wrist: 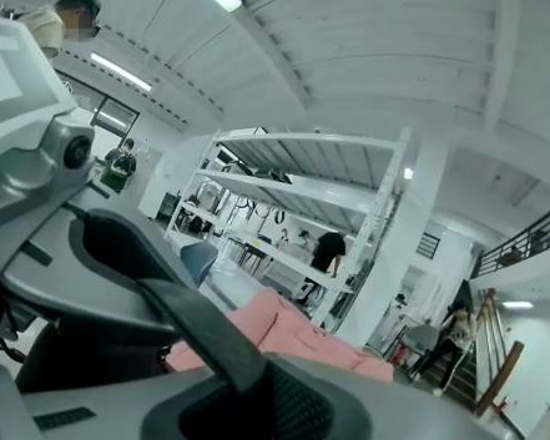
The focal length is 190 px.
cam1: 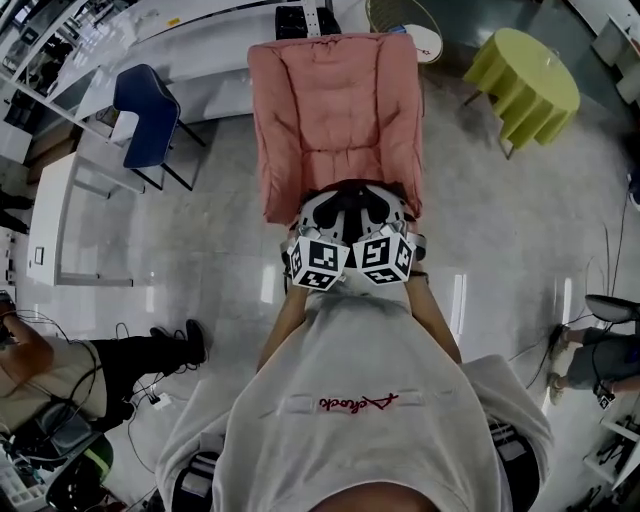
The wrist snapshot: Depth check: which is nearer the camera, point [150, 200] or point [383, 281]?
point [383, 281]
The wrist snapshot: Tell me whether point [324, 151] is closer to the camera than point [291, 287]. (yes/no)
yes
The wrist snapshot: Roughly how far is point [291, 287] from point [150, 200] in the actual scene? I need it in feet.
around 14 ft
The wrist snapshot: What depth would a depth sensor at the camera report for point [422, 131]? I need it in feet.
around 5 ft
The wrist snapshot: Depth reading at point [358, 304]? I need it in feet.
around 4 ft
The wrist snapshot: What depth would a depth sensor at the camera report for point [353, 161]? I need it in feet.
around 4 ft
